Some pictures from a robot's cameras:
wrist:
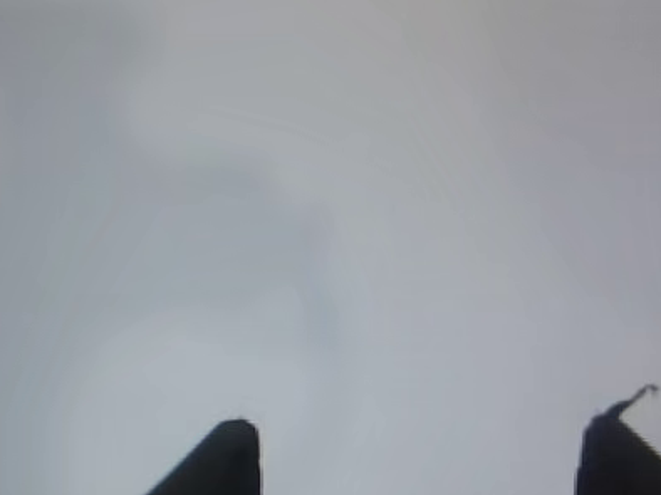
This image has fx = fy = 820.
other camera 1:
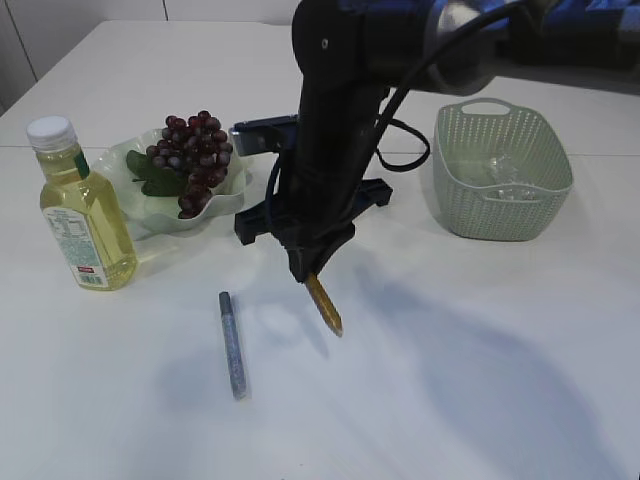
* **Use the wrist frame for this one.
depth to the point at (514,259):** 37cm.
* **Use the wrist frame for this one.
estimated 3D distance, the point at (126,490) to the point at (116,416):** 3cm.
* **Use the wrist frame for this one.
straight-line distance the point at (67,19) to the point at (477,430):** 27cm.
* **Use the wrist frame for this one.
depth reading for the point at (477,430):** 37cm.
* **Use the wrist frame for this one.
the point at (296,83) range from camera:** 39cm.
